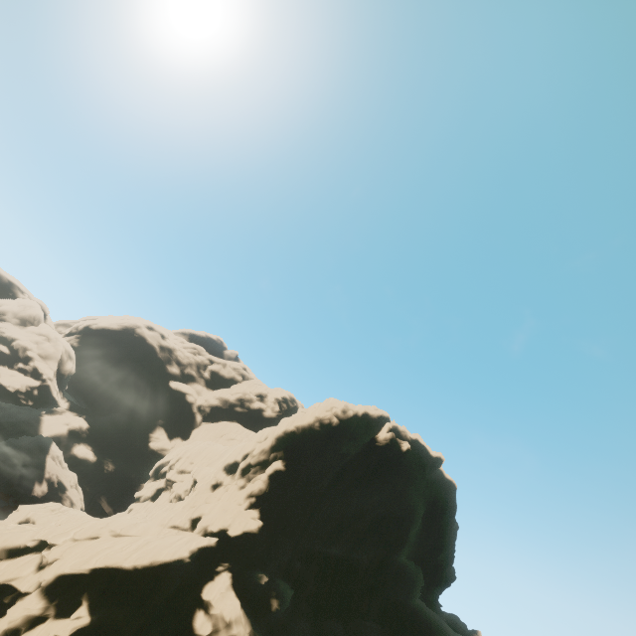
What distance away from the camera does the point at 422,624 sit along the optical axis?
116ft

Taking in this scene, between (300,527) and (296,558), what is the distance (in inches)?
115

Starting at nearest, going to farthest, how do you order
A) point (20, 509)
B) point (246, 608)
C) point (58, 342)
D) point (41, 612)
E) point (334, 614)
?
point (41, 612)
point (246, 608)
point (334, 614)
point (20, 509)
point (58, 342)

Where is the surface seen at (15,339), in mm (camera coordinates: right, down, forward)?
(-63041, 4451, 66250)

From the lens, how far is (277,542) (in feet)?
104

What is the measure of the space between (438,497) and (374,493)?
54.3 ft

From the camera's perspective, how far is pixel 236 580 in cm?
2714

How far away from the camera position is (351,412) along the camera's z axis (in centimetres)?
3950

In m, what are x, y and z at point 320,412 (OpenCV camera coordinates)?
(0.31, 11.86, 39.75)

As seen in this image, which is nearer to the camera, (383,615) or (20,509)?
(383,615)

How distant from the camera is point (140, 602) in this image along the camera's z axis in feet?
76.0

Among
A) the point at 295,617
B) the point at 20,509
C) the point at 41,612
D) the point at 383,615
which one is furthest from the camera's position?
the point at 20,509

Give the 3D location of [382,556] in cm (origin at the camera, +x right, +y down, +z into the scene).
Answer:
(728, 2715, 3612)

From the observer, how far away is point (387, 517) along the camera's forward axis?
3656 cm

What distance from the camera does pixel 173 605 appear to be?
23906 millimetres

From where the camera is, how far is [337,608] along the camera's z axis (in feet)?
105

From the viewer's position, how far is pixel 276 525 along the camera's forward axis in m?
32.7

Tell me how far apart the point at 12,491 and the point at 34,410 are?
28116 millimetres

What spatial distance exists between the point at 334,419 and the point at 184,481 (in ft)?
81.9

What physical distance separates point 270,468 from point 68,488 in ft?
175

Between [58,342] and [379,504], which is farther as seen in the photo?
[58,342]

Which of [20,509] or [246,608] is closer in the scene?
[246,608]

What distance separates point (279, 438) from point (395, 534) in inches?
678
